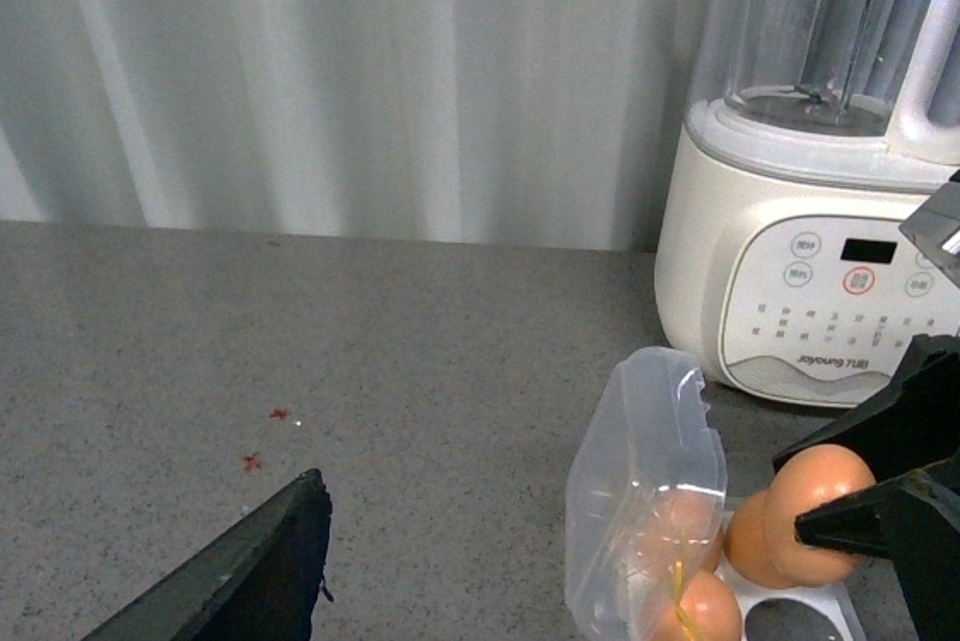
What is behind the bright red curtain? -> The curtain is whitish grey rather than red, and nothing can be made out behind it.
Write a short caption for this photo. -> Robot gripper holding a brown egg over a carton
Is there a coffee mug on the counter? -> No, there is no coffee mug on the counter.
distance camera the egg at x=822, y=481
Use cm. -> 26.5
